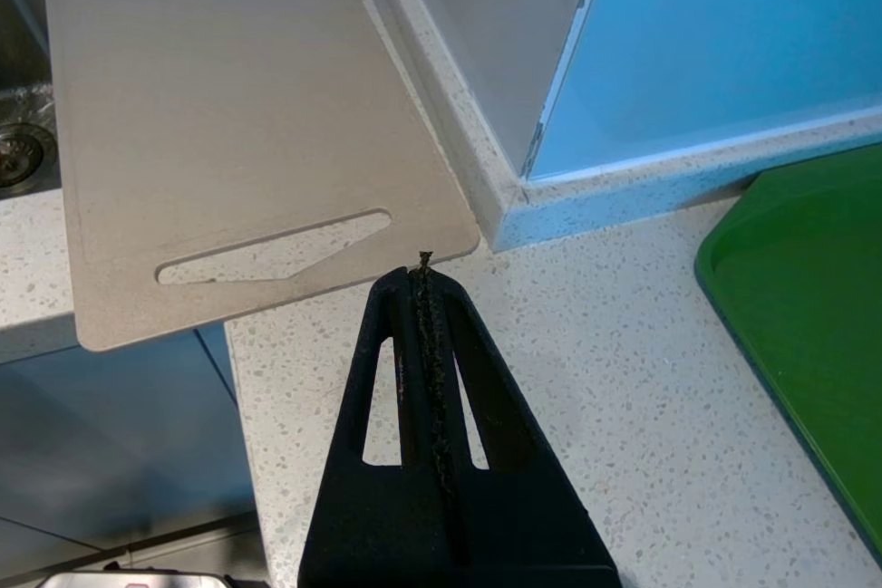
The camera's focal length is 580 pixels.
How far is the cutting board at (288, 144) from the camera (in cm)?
39.7
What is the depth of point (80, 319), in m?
0.341
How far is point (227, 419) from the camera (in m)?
0.580
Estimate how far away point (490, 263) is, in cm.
35.8
